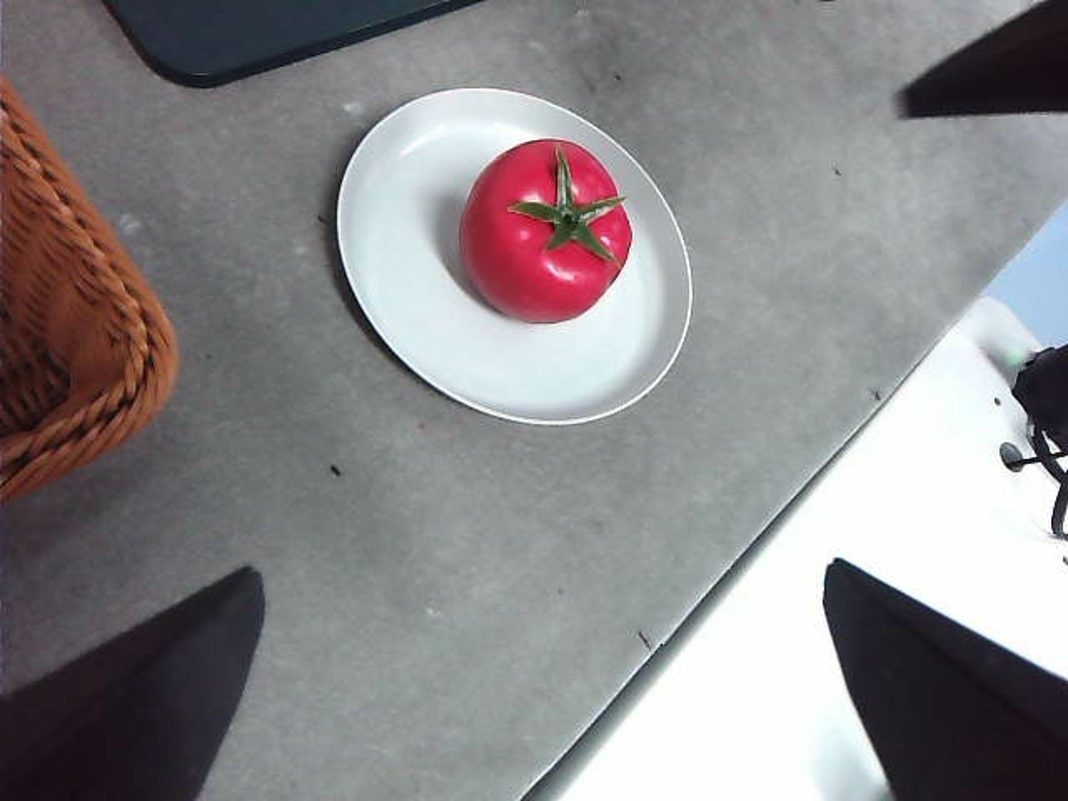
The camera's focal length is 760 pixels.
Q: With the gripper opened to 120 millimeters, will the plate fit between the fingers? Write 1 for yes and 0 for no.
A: 0
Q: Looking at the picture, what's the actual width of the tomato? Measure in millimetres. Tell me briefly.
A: Approximately 77 millimeters.
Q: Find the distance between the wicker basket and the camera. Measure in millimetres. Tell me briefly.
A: Somewhere near 267 millimeters.
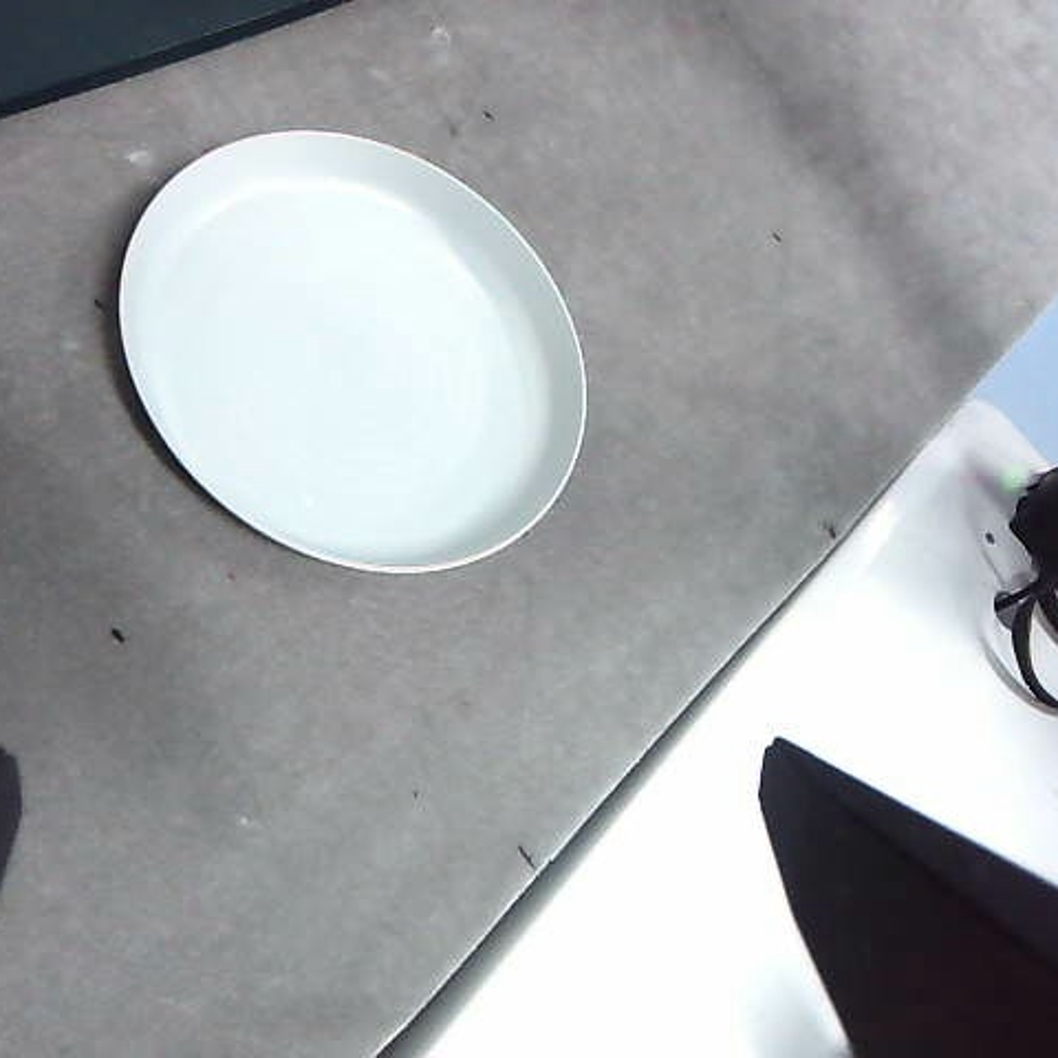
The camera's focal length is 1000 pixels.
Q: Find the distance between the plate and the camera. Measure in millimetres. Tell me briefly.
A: Somewhere near 394 millimeters.
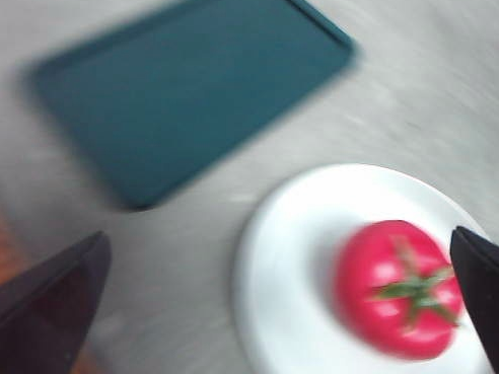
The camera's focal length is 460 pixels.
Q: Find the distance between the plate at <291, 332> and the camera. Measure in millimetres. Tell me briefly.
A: Somewhere near 294 millimeters.
